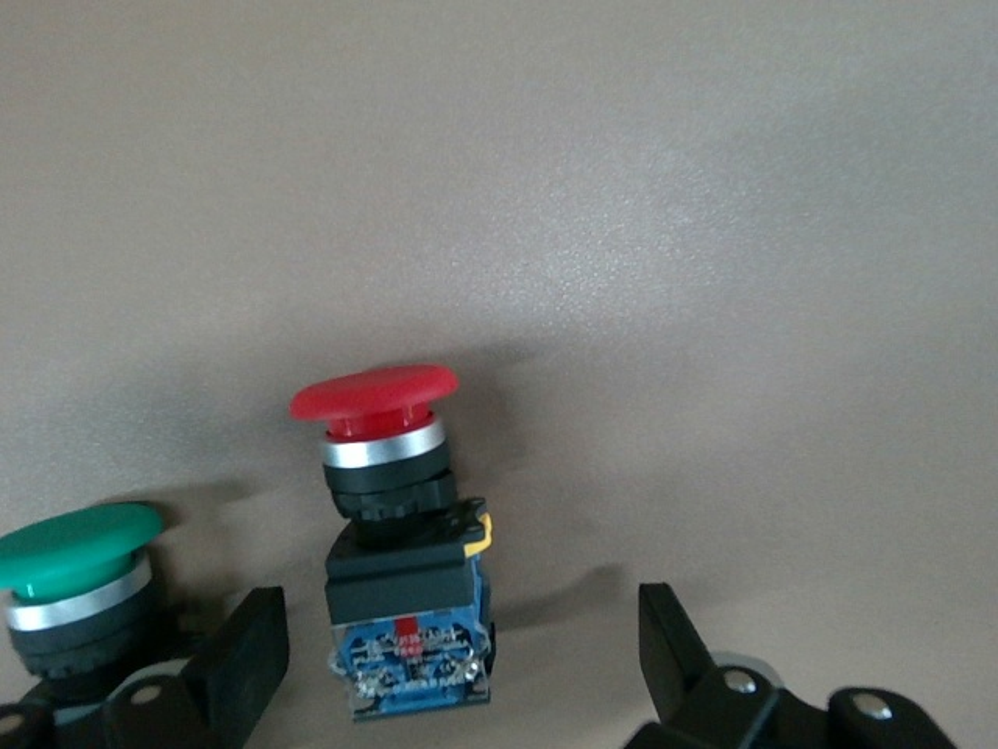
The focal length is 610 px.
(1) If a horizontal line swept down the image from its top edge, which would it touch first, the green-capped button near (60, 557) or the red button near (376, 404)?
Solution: the red button
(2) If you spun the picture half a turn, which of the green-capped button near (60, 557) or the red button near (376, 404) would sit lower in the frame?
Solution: the red button
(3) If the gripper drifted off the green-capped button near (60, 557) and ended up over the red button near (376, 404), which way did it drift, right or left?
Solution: right
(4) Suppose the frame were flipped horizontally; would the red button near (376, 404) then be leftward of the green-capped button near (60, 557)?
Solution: yes
